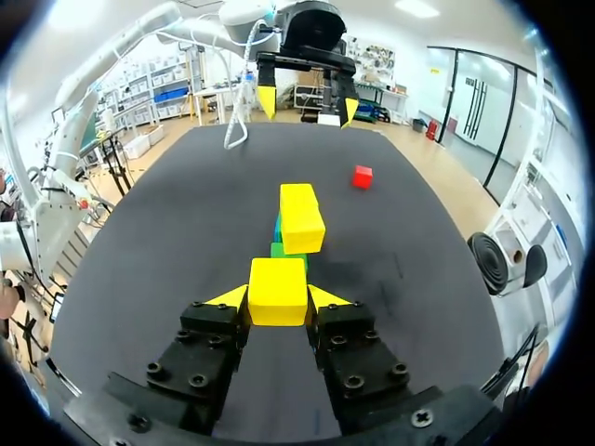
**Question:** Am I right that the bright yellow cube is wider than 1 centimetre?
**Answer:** Yep

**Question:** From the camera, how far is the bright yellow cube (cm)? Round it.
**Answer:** 9 centimetres

